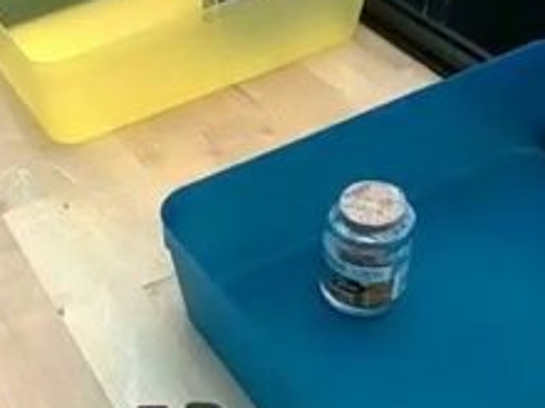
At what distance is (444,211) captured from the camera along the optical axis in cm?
47.3

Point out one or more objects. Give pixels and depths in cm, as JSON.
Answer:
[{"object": "small jar", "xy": [370, 250], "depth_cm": 38.5}]

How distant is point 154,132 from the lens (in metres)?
0.53

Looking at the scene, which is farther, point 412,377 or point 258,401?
point 412,377

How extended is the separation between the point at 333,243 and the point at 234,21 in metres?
0.20

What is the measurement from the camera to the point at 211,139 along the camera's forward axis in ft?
1.71

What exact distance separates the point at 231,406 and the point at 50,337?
10.1 cm

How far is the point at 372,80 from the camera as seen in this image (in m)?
0.57

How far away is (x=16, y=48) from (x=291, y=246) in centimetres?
21.2

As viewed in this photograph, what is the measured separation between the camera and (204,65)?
0.54 metres

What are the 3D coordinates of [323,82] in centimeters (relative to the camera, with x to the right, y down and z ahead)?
(3.0, -8.0, 56.6)

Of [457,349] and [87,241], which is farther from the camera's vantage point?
[87,241]

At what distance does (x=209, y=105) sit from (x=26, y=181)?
13.5cm

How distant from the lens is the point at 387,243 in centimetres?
38.2

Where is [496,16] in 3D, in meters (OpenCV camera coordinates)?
(0.431, -0.370, 1.792)

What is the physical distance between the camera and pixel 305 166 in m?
0.42

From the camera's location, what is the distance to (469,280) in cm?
43.6

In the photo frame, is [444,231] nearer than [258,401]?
No
